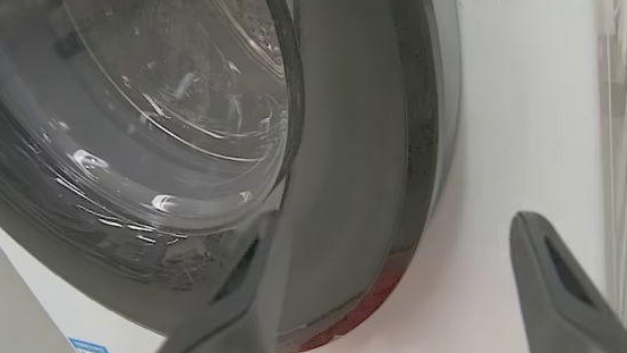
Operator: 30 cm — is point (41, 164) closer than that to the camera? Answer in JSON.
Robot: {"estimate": false}
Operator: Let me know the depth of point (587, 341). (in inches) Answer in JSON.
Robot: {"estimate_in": 2.9}
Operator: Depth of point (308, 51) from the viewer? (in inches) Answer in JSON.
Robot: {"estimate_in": 10.9}
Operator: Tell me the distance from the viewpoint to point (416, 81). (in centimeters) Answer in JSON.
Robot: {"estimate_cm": 25.1}
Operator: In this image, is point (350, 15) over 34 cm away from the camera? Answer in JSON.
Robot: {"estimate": false}
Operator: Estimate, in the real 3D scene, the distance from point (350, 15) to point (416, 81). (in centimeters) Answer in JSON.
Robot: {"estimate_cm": 4.2}
